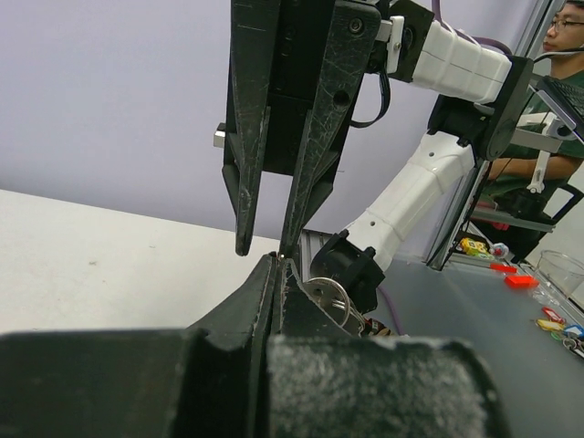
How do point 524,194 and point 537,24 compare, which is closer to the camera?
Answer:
point 537,24
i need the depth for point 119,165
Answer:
around 742 mm
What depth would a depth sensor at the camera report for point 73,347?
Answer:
around 33 mm
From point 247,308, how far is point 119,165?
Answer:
around 750 mm
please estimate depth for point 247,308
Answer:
around 91 mm
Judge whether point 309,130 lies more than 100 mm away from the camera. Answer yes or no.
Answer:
yes
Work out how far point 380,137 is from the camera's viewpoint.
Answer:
around 720 mm
